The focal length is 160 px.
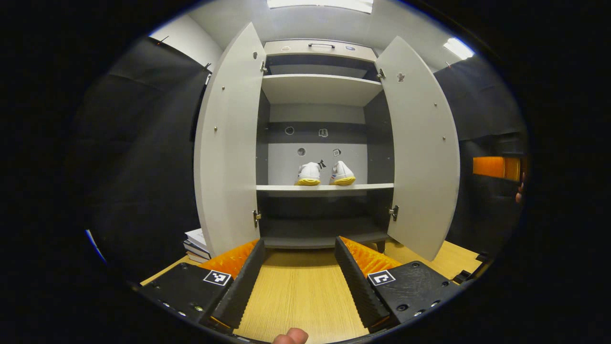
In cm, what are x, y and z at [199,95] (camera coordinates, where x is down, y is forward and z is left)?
(-64.1, 75.2, 74.8)

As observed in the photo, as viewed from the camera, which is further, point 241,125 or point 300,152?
point 300,152

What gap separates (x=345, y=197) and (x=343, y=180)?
11.06 inches

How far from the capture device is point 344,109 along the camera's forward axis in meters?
0.690

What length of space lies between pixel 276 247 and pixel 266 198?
0.891 feet

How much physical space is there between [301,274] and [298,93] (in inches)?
30.81

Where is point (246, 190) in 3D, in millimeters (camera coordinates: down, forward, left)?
(46, 372, 150)

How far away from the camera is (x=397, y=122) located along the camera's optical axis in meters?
0.387

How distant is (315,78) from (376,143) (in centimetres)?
38.9

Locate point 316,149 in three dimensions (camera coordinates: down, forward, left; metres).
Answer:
(-0.137, 0.718, -0.058)

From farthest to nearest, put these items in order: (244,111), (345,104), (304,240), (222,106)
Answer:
(345,104), (304,240), (244,111), (222,106)

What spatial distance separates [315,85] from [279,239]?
0.647 metres

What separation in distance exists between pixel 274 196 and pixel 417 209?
1.858ft

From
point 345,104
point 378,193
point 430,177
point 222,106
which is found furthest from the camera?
point 345,104

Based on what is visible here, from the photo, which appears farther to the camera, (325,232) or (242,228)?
(325,232)

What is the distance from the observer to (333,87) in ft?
1.659

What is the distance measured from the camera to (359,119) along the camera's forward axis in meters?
0.696

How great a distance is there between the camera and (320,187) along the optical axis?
1.443 feet

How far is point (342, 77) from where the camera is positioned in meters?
0.435

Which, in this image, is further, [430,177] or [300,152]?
[300,152]

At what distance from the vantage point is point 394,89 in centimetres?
35.9

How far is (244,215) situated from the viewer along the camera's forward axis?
34.8cm

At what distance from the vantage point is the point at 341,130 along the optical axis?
70.5 centimetres
